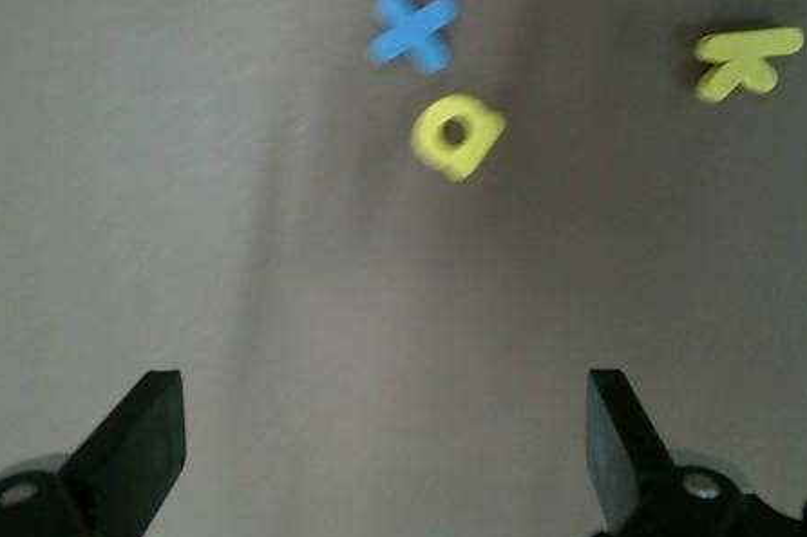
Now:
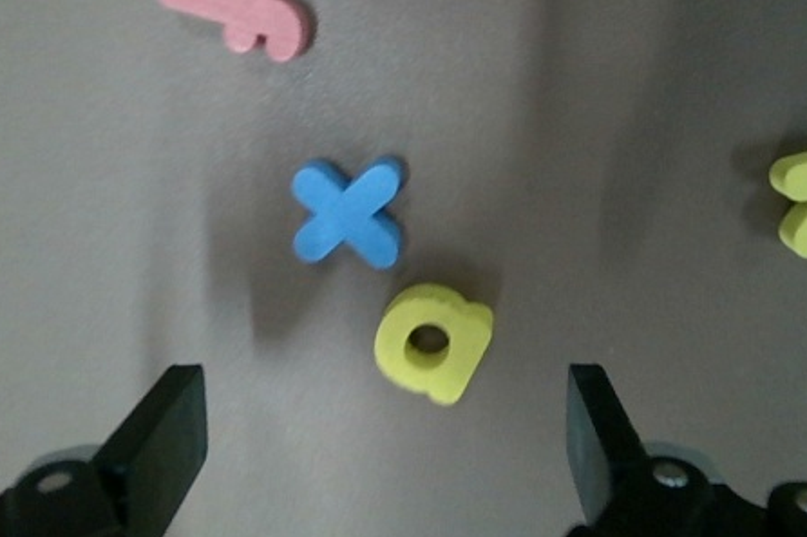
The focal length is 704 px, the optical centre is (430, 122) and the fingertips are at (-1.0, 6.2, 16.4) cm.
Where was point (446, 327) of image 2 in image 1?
[468, 124]
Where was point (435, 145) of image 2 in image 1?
out of view
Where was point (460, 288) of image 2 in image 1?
[482, 98]
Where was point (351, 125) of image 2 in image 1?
out of view
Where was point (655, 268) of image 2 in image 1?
[614, 101]
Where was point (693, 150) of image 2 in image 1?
[650, 23]
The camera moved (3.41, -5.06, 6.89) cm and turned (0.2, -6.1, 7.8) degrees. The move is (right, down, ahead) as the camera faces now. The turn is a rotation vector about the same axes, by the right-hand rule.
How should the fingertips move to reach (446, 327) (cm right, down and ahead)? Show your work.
In image 1: (468, 124)
Lens distortion: small
With the camera's turn undone = (468, 124) rotated by (-0.2, 6.1, -7.8) degrees = (544, 116)
Disparity in y = 116 - 327 = -211 px
Pixels from centre = 116 - 122 = -6 px
Depth = (focal length * move down - pixels from centre * move ahead) / disparity = (704 * (-5.06) - (-6) * 6.89) / (-211) = (-3562.24 - (-41.34)) / (-211) = -3520.9 / (-211) = 16.7 cm
Right of the camera = (x - centre x) * depth / focal length = (446 - 430) * 16.7 / 704 = 0.4 cm
Down from the camera = (y - centre y) * depth / focal length = (327 - 122) * 16.7 / 704 = 4.9 cm
From the fingertips = (right, down, depth) - fingertips = (0.4, 4.9, 16.7) - (-1.0, 6.2, 16.4) = (1.4, -1.3, 0.3) cm
Between the fingers? maybe
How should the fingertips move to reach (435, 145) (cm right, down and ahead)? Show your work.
In image 1: out of view, so can't triangulate
Depth by eye: about 15.9 cm
Right of the camera = (x - centre x) * depth / focal length = (435 - 430) * 15.9 / 704 = 0.1 cm
Down from the camera = (y - centre y) * depth / focal length = (145 - 122) * 15.9 / 704 = 0.5 cm
From the fingertips = (right, down, depth) - fingertips = (0.1, 0.5, 15.9) - (-1.0, 6.2, 16.4) = (1.1, -5.7, -0.5) cm
Between the fingers? no
